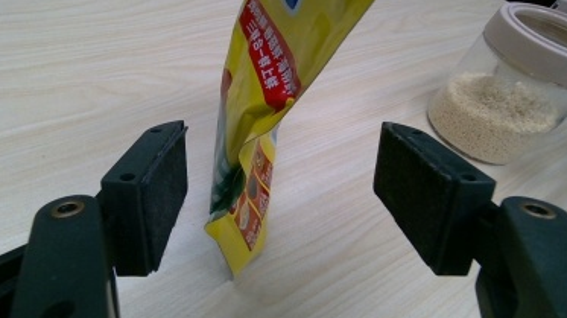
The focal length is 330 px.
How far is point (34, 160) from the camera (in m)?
0.189
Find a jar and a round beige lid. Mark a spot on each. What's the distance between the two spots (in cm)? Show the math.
Jar: at (511, 93), depth ~ 21.8 cm
Round beige lid: at (532, 34), depth ~ 20.0 cm
Offset across the image ~ 3.3 cm
Depth offset = 21.8 - 20.0 = 1.8 cm
Distance = sqrt(offset across the image**2 + depth offset**2) = sqrt(3.3**2 + 1.8**2) = 3.8 cm
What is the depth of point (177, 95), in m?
0.247
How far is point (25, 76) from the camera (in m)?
0.231
